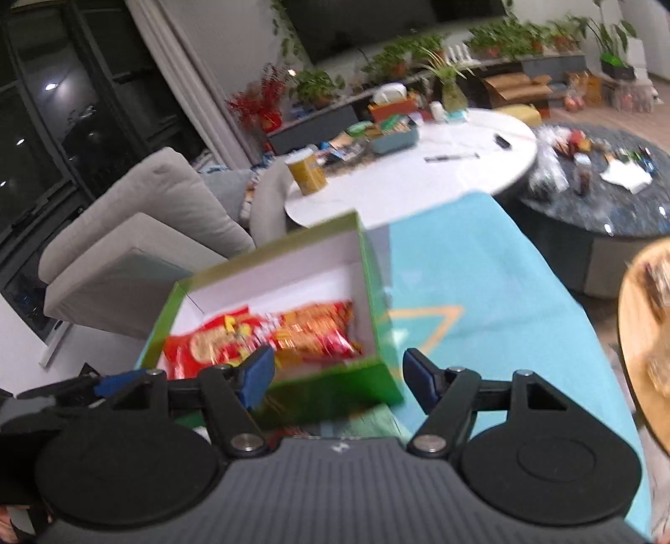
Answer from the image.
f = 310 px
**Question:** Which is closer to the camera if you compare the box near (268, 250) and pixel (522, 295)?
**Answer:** pixel (522, 295)

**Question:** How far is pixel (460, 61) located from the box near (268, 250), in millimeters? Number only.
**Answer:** 2259

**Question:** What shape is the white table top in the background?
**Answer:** Rounded, like an oval

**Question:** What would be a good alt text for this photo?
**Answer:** A black gripper reaches toward an open container holding red snack packets in a living room with a sofa and plants.

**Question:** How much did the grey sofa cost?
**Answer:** The photo doesn't show the sofa's price, so I can't tell.

